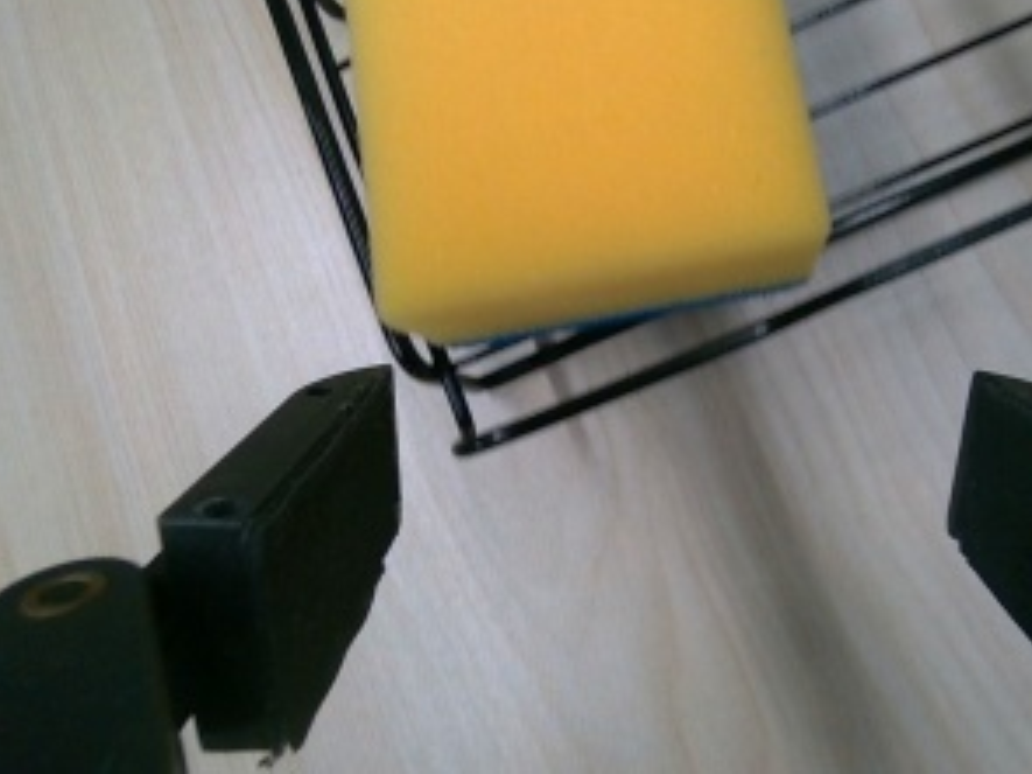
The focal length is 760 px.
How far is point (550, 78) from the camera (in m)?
0.108
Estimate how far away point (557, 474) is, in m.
0.178
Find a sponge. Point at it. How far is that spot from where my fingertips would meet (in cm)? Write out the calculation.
Where the fingertips would meet: pixel (660, 397), depth ≈ 11.2 cm
Sponge: pixel (575, 117), depth ≈ 10.7 cm
Ahead = object depth − fingertip depth = 10.7 − 11.2 = -0.5 cm
Right of the fingertips ≈ -1.2 cm
Down from the fingertips ≈ -4.0 cm
Straight-line distance = √(ahead² + right² + down²) = √((-0.5)² + (-1.2)² + (-4.0)²) = 4.2 cm
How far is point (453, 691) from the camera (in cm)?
17.5
